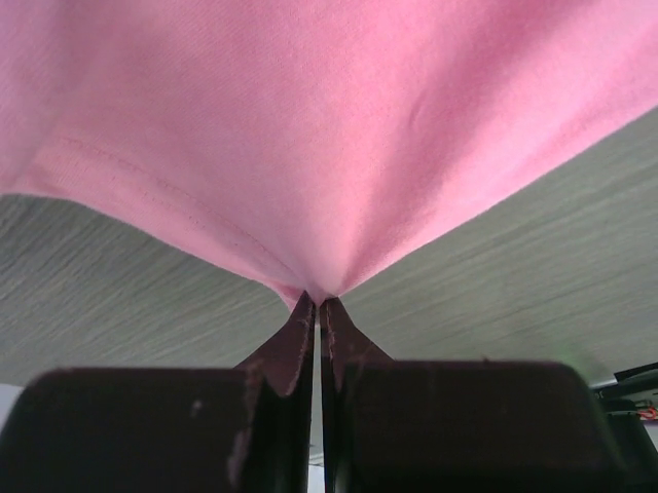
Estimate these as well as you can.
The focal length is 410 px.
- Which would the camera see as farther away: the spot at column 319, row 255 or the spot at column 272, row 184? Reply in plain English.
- That would be the spot at column 319, row 255.
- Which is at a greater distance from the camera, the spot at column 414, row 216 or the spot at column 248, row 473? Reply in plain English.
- It would be the spot at column 414, row 216.
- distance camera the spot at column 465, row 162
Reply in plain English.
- Approximately 11.9 cm.
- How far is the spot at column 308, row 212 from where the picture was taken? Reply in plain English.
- I'd say 13.2 cm.
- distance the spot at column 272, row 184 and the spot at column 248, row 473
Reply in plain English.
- My estimate is 9.9 cm.
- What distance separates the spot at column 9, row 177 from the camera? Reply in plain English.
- Maybe 11.3 cm.
